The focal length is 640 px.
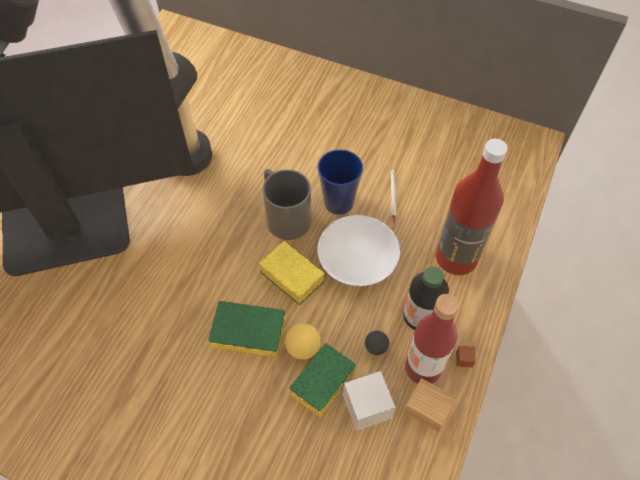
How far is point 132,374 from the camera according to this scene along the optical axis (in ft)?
3.38

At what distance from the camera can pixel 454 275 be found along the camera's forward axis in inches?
44.32

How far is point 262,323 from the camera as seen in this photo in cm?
104.6

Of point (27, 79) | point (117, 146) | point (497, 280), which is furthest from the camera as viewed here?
point (497, 280)

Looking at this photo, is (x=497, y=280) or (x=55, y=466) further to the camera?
(x=497, y=280)

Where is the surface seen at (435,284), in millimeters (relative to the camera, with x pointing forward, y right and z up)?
(958, 172, -66)

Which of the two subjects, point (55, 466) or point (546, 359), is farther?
point (546, 359)

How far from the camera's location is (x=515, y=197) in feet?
3.98

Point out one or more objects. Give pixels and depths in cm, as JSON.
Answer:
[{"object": "sponge", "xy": [291, 272], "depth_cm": 109.2}, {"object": "bottle", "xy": [424, 295], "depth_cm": 98.0}]

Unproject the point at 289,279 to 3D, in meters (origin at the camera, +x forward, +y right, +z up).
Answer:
(1.085, -0.051, -0.067)

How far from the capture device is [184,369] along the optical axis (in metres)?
1.03

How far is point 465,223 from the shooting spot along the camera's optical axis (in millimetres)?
994

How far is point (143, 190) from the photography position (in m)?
1.22

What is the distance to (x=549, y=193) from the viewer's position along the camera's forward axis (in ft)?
6.48

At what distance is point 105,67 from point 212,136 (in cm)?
39.9

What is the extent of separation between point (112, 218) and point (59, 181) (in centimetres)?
13.2

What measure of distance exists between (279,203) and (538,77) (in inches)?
21.42

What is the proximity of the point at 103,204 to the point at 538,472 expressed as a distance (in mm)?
1169
